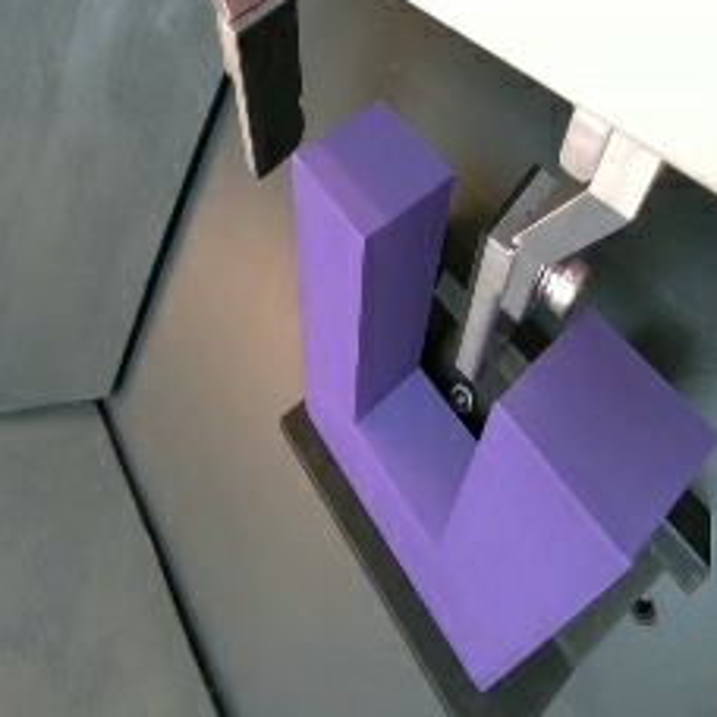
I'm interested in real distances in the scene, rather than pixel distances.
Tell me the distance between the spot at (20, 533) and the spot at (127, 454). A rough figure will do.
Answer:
7 centimetres
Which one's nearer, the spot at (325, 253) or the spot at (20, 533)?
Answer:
the spot at (325, 253)
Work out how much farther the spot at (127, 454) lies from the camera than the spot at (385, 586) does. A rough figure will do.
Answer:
16 centimetres
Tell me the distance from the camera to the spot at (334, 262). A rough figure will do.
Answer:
13 centimetres
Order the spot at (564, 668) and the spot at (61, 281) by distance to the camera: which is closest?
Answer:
the spot at (564, 668)
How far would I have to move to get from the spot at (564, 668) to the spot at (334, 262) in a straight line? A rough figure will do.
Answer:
13 centimetres
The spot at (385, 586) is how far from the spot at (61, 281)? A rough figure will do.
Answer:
26 centimetres
